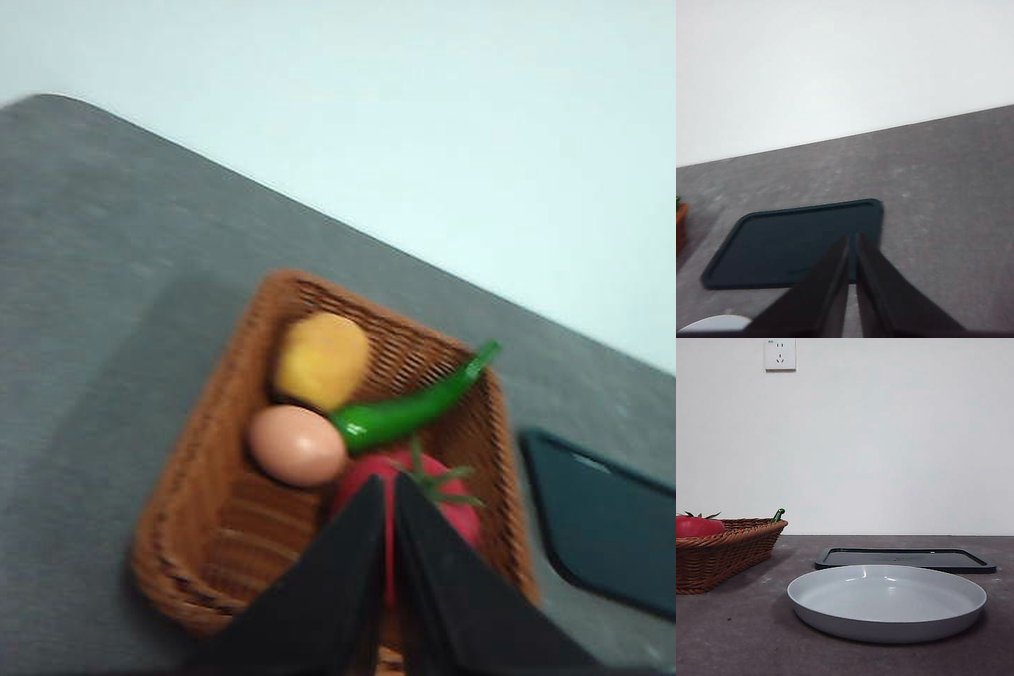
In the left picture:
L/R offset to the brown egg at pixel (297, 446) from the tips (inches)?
From here, 2.1 in left.
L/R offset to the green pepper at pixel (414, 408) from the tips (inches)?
From here, 0.7 in right.
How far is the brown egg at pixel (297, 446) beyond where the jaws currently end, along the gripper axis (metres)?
It's 0.210 m.
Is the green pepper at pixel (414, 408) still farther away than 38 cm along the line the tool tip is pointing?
Nope.
